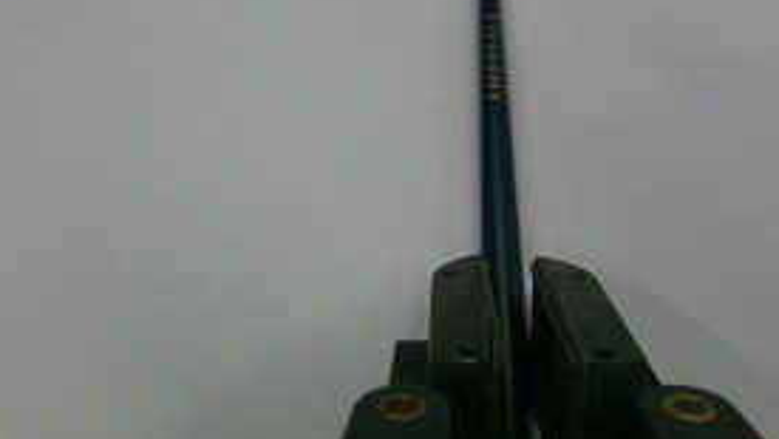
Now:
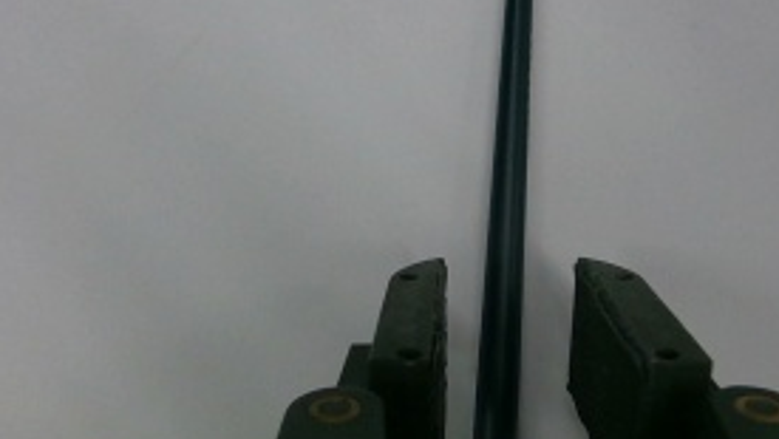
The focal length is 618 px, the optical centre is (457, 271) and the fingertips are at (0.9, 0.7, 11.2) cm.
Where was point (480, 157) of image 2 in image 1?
[467, 162]
